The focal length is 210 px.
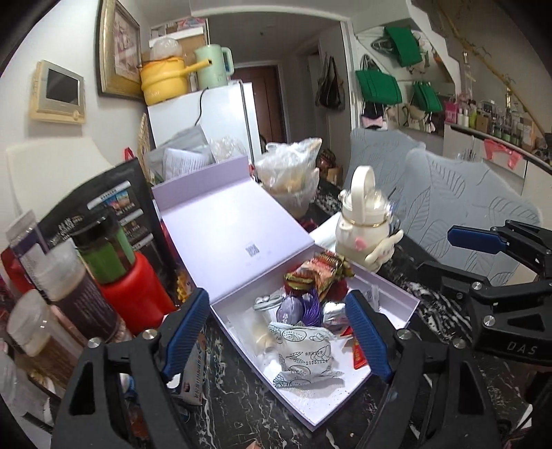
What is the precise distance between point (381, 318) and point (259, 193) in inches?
15.53

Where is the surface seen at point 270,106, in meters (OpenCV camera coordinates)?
(-0.072, -2.325, 3.370)

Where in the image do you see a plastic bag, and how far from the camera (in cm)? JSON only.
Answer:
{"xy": [293, 172], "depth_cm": 48.7}

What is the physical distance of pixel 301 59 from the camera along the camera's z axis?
2.344 metres

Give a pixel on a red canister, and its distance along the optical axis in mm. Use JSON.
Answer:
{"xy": [134, 290], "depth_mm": 214}

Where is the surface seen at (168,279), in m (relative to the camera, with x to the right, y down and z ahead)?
(-0.207, 0.090, 0.370)

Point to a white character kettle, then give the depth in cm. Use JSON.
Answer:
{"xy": [362, 224], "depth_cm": 30.9}

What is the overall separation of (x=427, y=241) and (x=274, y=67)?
3.960 metres

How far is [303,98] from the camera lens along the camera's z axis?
9.014ft

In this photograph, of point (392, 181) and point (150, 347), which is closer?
point (150, 347)

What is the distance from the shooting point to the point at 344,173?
2281 mm

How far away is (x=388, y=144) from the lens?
30.11 inches

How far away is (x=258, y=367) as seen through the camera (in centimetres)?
25.2

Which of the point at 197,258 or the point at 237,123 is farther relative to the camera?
the point at 237,123

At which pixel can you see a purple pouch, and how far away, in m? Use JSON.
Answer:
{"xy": [291, 306], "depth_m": 0.271}

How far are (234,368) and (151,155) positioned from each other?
56.8cm

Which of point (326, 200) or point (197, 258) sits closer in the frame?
point (197, 258)

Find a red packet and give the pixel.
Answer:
[359,353]

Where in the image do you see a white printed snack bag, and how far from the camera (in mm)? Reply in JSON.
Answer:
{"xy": [306, 356], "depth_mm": 210}

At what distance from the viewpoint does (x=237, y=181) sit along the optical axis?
18.30 inches

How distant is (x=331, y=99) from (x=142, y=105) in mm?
1794

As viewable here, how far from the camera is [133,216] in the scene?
0.299m

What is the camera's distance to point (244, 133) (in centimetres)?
93.5
